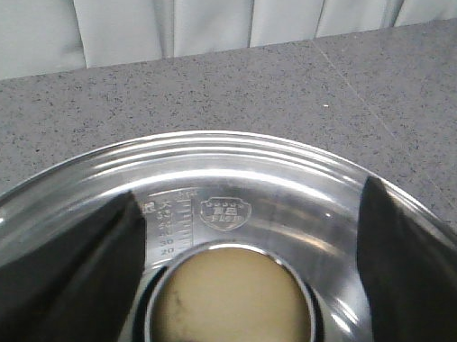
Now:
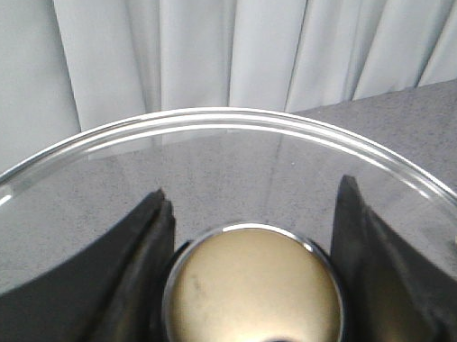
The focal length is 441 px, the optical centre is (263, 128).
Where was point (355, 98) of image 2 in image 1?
[398, 24]
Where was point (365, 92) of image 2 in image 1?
[409, 17]
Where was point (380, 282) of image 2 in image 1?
on the gripper
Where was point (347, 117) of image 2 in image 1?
[388, 43]
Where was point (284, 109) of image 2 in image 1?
[316, 31]
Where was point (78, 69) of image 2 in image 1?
out of view
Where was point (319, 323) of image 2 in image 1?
moved
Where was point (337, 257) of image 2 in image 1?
on the gripper
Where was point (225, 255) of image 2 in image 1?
moved
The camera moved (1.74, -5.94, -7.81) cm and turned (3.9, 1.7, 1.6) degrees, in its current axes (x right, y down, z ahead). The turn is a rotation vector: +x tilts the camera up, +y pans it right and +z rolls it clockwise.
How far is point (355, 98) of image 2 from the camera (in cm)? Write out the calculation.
In image 1: (398, 24)
Lens distortion: small
Corrected for the turn = (398, 24) rotated by (-3.9, -1.7, -1.6) degrees = (380, 53)
Parallax in y = 53 - 98 = -45 px
Pixels from centre = 53 - 128 = -75 px
Depth = (focal length * move down - pixels from centre * move ahead) / parallax = (441 * (-5.94) - (-75) * (-7.81)) / (-45) = (-2619.54 - 585.75) / (-45) = -3205.29 / (-45) = 71.2 cm
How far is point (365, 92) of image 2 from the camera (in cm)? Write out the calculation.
In image 1: (409, 17)
Lens distortion: small
Corrected for the turn = (409, 17) rotated by (-3.9, -1.7, -1.6) degrees = (390, 46)
Parallax in y = 46 - 92 = -46 px
Pixels from centre = 46 - 128 = -82 px
Depth = (focal length * move down - pixels from centre * move ahead) / parallax = (441 * (-5.94) - (-82) * (-7.81)) / (-46) = (-2619.54 - 640.42) / (-46) = -3259.96 / (-46) = 70.9 cm
